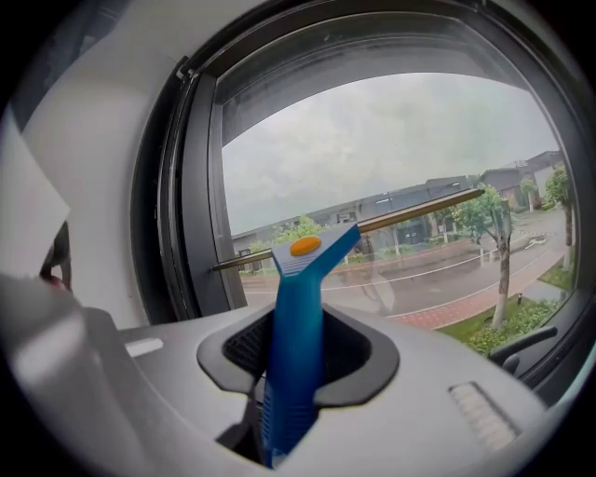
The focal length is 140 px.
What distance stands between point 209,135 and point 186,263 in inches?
10.04

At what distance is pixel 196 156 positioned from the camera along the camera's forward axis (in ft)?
0.64

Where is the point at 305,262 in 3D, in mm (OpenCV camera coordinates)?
(3, 19, 99)

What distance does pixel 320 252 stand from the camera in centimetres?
10.3

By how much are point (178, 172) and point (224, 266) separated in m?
0.17

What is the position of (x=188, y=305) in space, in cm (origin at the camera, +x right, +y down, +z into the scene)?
(-15.6, 9.6, 15.2)

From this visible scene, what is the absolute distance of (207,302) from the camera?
0.567 feet

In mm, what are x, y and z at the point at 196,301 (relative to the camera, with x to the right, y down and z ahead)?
(-147, 92, 160)

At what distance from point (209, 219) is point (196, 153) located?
4.92 inches

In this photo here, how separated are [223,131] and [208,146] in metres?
0.06

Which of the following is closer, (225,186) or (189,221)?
(189,221)

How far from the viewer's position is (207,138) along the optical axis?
21.7 cm

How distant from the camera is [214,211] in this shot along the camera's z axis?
223mm

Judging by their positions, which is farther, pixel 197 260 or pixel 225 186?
pixel 225 186

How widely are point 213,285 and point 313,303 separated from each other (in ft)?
0.61

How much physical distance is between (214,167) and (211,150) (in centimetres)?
3.9

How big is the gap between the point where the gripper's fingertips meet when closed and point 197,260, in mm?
162

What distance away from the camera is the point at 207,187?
8.36 inches

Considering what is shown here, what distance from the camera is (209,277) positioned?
0.622 ft

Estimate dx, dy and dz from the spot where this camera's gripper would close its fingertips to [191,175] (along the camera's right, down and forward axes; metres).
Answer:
(-0.172, -0.151, 0.078)

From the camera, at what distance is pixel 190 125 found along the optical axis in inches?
7.07

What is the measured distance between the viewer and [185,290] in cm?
15.4

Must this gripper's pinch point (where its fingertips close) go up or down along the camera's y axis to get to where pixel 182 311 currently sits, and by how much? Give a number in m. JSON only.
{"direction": "down", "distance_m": 0.053}
